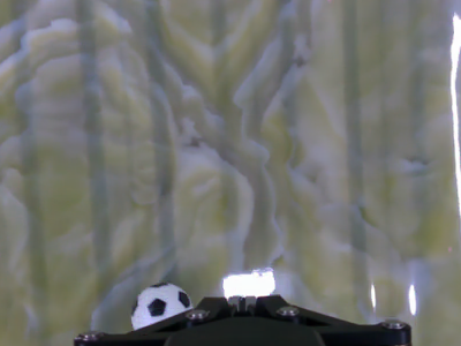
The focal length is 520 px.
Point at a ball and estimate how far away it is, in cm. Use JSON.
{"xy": [164, 301], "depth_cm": 30.3}
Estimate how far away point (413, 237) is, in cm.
32.8
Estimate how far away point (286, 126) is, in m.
0.322
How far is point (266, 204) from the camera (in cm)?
32.6
